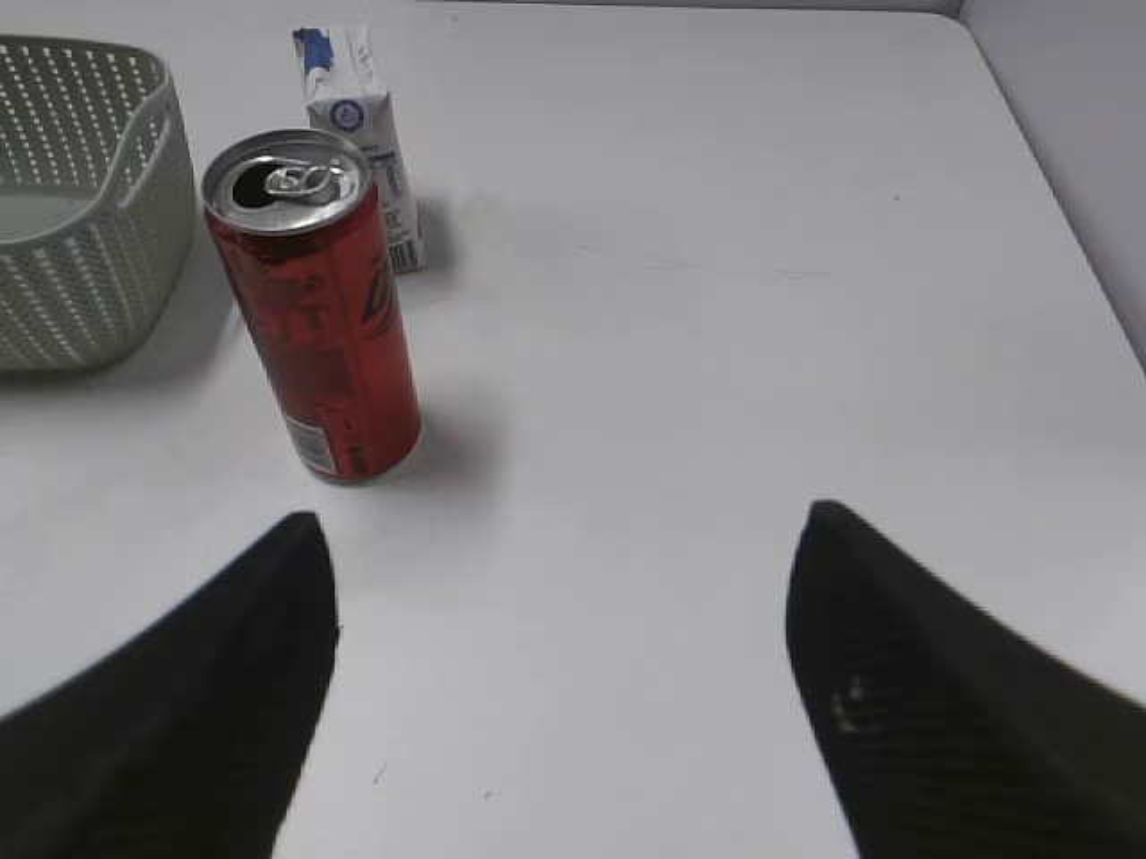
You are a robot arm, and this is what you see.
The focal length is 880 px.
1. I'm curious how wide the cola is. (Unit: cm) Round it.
The cola: about 5 cm.
